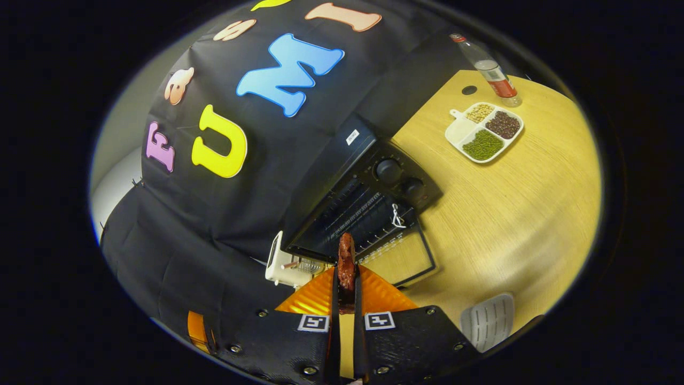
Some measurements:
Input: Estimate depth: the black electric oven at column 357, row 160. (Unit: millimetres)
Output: 225 millimetres
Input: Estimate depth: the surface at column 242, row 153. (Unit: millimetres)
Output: 573 millimetres
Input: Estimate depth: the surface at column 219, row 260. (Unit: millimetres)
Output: 830 millimetres
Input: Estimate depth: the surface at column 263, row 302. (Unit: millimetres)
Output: 902 millimetres
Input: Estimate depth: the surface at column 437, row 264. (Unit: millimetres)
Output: 227 millimetres
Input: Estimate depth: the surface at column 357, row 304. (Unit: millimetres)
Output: 80 millimetres
